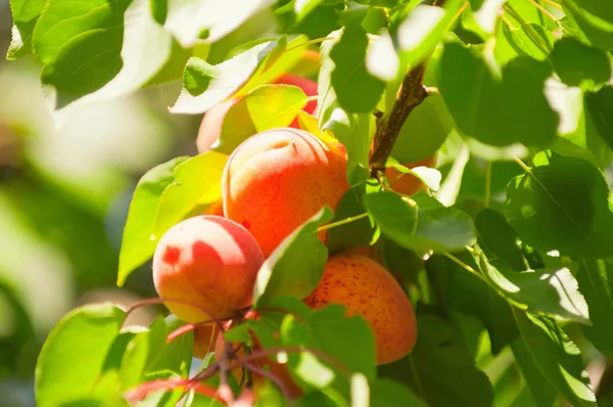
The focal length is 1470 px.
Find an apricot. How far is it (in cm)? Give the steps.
Position in the image: (282, 183)
Edges: (225, 214), (343, 148)
Size in the image = sqrt((343 - 225)^2 + (214 - 148)^2) = 135 px
Real size: about 4.9 cm
Depth = focal length * real size / size in the image = 1470 * 4.9 / 135 = 53.4 cm
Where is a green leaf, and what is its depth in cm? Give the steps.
Position in the image: (342, 119)
Edges: (322, 45), (363, 180)
Size in the image = sqrt((363 - 322)^2 + (180 - 45)^2) = 141 px
Real size: about 4.9 cm
Depth = focal length * real size / size in the image = 1470 * 4.9 / 141 = 51.1 cm
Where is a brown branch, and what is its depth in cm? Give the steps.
Position in the image: (397, 118)
Edges: (371, 175), (424, 62)
Size in the image = sqrt((424 - 371)^2 + (175 - 62)^2) = 125 px
Real size: about 4.5 cm
Depth = focal length * real size / size in the image = 1470 * 4.5 / 125 = 52.9 cm
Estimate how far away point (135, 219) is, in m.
0.566
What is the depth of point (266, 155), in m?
0.528
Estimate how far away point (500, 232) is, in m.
0.544
